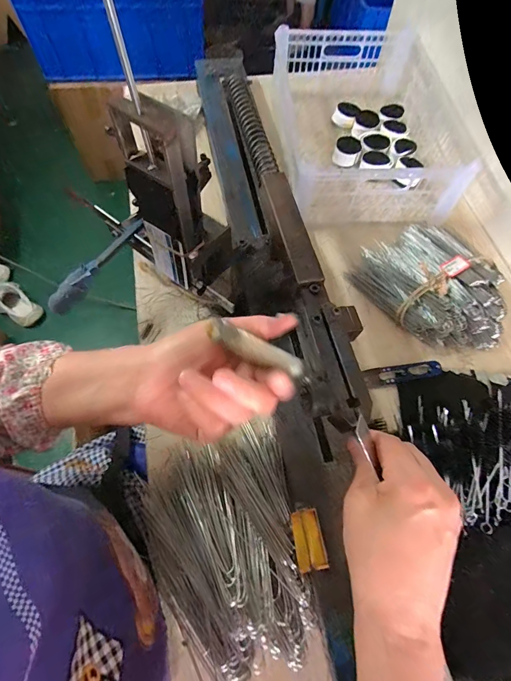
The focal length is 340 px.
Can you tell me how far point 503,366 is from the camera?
18.46 inches

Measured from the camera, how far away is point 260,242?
18.73 inches

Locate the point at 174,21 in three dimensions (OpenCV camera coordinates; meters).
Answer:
(-0.244, -0.957, 1.014)

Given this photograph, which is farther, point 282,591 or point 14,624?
point 282,591

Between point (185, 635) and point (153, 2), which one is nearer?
point (185, 635)

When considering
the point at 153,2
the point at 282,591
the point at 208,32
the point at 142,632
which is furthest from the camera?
the point at 208,32

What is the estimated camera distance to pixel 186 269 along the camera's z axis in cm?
40.1

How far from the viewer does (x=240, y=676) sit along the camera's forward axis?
312mm

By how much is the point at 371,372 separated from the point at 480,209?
36.3 cm

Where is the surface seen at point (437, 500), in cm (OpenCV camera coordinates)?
(10.9, 9.5, 20.1)

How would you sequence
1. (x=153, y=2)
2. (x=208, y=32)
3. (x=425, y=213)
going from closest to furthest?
(x=425, y=213), (x=153, y=2), (x=208, y=32)

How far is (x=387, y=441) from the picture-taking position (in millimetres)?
245

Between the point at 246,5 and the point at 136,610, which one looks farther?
the point at 246,5

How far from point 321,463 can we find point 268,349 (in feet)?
0.62

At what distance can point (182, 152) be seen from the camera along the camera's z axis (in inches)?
11.32

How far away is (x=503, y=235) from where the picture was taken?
1.805ft

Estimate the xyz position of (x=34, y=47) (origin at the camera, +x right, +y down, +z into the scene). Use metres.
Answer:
(-0.757, -1.003, 1.158)

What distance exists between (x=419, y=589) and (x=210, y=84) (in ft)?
2.65

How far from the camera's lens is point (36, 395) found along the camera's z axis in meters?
0.27

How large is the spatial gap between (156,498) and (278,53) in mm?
786

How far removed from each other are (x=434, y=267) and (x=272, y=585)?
0.46 metres

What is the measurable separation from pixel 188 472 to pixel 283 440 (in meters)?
0.12

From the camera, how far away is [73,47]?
3.933ft
